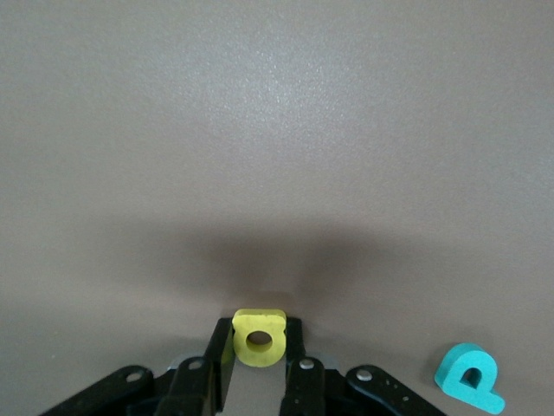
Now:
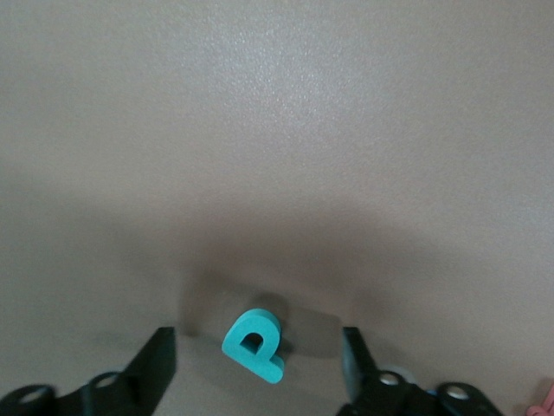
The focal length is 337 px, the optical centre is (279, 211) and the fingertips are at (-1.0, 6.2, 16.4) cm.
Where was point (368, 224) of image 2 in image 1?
out of view
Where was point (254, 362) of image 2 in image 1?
[476, 397]
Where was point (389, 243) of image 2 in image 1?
out of view
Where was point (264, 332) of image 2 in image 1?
[481, 366]
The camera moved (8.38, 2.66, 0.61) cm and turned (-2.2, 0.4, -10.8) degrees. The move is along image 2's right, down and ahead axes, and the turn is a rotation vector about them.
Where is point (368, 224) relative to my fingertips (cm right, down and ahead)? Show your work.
Match in image 1: out of view, so can't triangulate
Depth by eye ≈ 14.7 cm
Right of the camera = (x − centre x) × depth / focal length = (368 − 279) × 14.7 / 337 = 3.9 cm
Down from the camera = (y − centre y) × depth / focal length = (224 − 211) × 14.7 / 337 = 0.6 cm
From the fingertips = (right, down, depth) − fingertips = (3.9, 0.6, 14.7) − (-1.0, 6.2, 16.4) = (4.9, -5.6, -1.7) cm
Would the fingertips close on that exact spot? no
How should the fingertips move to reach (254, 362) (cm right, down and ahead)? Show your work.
Match in image 1: (476, 397)
Lens distortion: small
Corrected for the turn = (476, 397) rotated by (2.2, -0.4, 10.8) degrees = (433, 412)
Parallax in x = 433 − 254 = 179 px
Pixels from centre = 433 − 279 = 154 px
Depth = (focal length × move right − pixels from centre × move ahead) / parallax = (337 × 8.38 − 154 × 0.61) / 179 = (2824.06 − 93.94) / 179 = 2730.12 / 179 = 15.3 cm
Right of the camera = (x − centre x) × depth / focal length = (254 − 279) × 15.3 / 337 = -1.1 cm
Down from the camera = (y − centre y) × depth / focal length = (362 − 211) × 15.3 / 337 = 6.9 cm
From the fingertips = (right, down, depth) − fingertips = (-1.1, 6.9, 15.3) − (-1.0, 6.2, 16.4) = (-0.1, 0.7, -1.1) cm
Would the fingertips close on that exact spot? yes
